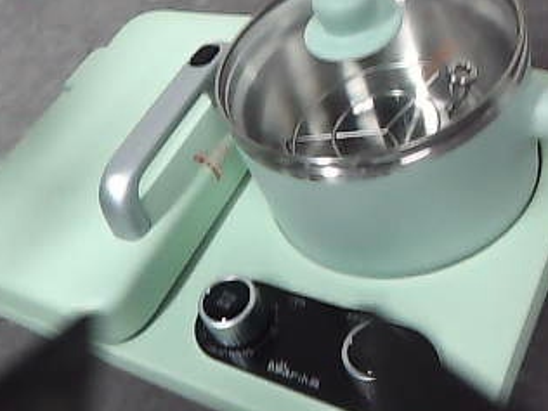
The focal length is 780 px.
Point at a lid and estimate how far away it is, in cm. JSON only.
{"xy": [385, 61], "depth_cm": 38.2}
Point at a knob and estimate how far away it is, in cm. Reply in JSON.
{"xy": [234, 314], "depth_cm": 40.4}
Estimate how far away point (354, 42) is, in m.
0.375
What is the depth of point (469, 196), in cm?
36.8
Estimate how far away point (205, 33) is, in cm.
56.3
